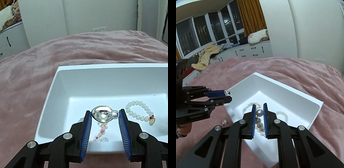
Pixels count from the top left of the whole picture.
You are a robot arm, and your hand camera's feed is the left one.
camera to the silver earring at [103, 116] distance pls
About 11.9 cm
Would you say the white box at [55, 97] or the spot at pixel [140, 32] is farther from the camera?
The spot at pixel [140, 32]
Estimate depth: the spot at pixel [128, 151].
About 6.6 cm
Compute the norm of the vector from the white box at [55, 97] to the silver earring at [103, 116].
About 15.1 cm
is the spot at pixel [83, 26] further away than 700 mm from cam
Yes
